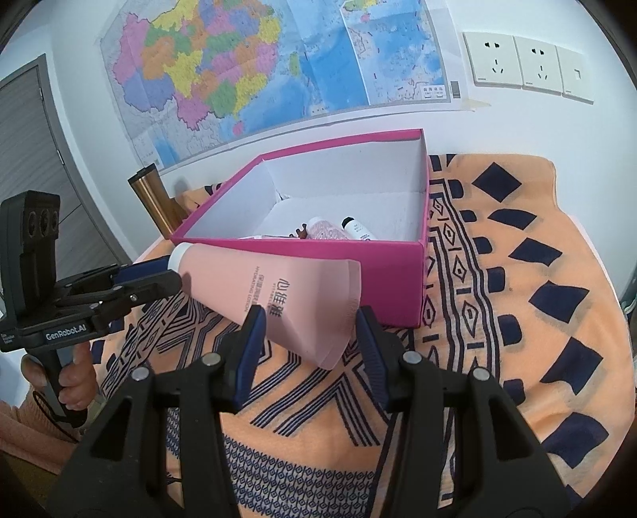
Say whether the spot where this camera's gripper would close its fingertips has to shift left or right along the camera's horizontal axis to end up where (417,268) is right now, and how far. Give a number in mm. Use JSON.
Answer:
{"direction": "right", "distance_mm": 71}

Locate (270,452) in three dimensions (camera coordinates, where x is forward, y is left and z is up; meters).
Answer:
(0.148, 0.031, -0.164)

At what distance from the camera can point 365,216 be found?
35.3cm

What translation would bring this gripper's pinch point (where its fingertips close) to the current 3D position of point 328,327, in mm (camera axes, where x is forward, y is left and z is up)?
(-3, -10, -5)

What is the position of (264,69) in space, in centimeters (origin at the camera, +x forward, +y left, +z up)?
(34.9, 7.9, 32.6)

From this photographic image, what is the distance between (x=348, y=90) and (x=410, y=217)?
22.5cm

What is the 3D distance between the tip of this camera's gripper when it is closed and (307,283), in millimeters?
19

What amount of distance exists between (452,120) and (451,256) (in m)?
0.218

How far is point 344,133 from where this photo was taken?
1.267 ft

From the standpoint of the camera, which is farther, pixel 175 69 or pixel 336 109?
pixel 175 69

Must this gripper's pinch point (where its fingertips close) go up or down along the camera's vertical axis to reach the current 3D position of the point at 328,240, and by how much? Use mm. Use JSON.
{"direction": "up", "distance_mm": 43}

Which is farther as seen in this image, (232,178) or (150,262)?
(232,178)

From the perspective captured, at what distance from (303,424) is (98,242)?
5.120 ft

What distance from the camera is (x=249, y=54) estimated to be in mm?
335

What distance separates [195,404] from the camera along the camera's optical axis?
5.3cm

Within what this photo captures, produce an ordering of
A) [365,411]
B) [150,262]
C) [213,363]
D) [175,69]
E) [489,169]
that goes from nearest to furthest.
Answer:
1. [213,363]
2. [365,411]
3. [150,262]
4. [489,169]
5. [175,69]

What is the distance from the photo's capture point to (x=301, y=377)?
201mm

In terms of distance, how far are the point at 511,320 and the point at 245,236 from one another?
1.296 feet

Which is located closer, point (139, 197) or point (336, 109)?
point (336, 109)

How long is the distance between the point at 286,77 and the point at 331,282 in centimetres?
39.1

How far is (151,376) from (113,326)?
1.427 ft

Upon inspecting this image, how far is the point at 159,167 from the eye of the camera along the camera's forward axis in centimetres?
65.2

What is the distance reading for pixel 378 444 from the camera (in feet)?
0.436

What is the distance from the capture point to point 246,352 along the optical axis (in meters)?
0.081

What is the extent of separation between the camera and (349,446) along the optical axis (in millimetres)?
139

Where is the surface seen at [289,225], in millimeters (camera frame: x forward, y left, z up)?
(404, 31, 41)

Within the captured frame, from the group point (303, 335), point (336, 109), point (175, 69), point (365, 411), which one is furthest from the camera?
point (175, 69)
